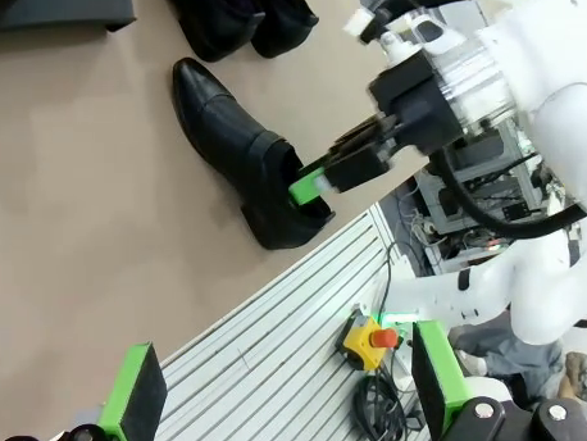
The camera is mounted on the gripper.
In the comparison between the spot at pixel x=44, y=126 and the spot at pixel x=310, y=373, the closer to the camera is the spot at pixel x=44, y=126.
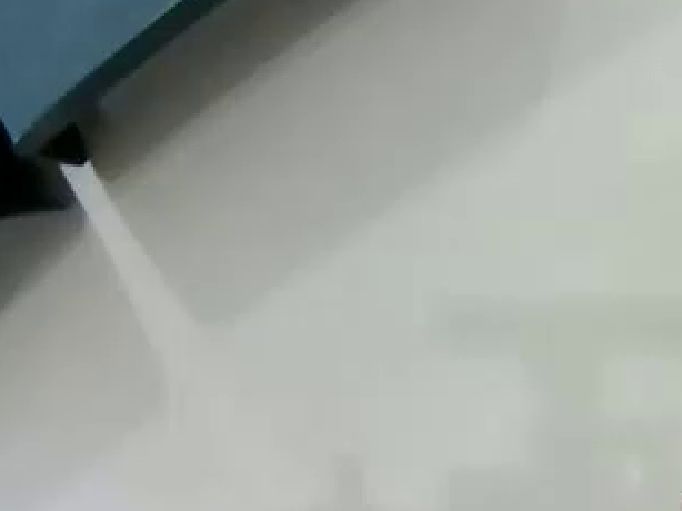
In the comparison between the spot at pixel x=332, y=29 and the spot at pixel x=54, y=129, the closer to the camera is the spot at pixel x=54, y=129.
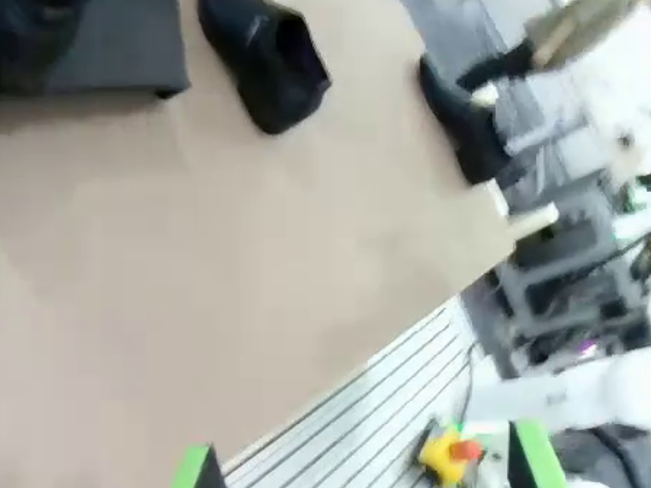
In the comparison between the spot at pixel x=551, y=474 and the spot at pixel x=429, y=10, the closer to the camera is the spot at pixel x=551, y=474.
